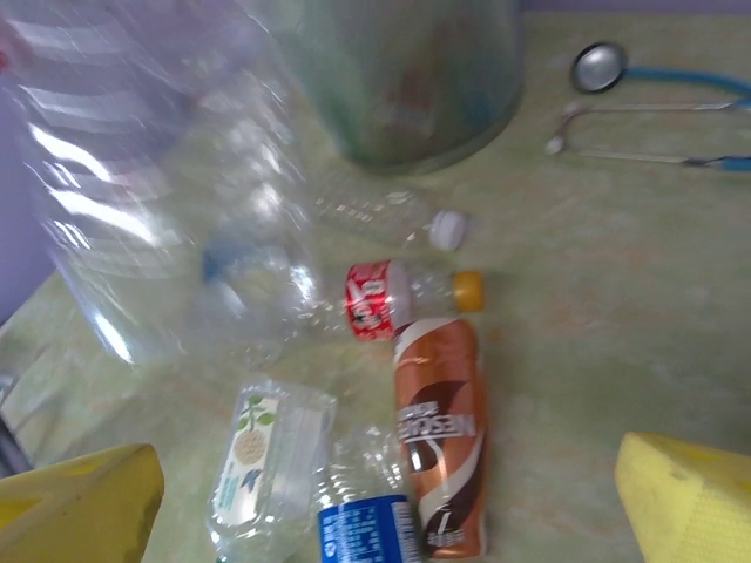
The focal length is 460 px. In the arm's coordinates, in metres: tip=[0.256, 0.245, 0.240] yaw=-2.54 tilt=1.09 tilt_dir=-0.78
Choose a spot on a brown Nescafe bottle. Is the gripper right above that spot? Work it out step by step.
Brown Nescafe bottle: at (441, 404)
Where the gripper would land: (515, 554)
Gap right in the picture ~ -0.023 m
Gap up in the picture ~ 0.074 m
Picture right, in the arm's axes = (cos(yaw), sin(yaw)) = (cos(-2.54), sin(-2.54)) = (-0.824, -0.566)
Picture up, in the arm's axes = (-sin(yaw), cos(yaw)) = (0.566, -0.824)
Move = gap right * picture right + gap up * picture up = -0.023 * (-0.824, -0.566) + 0.074 * (0.566, -0.824) = (0.061, -0.048) m
Target = tip + move = (0.256, 0.245) + (0.061, -0.048) = (0.317, 0.197) m
Length of the move = sqrt(0.061**2 + (-0.048)**2) = 0.078 m
Lined up (within 0.02 m)? 0.078 >= 0.02, so no
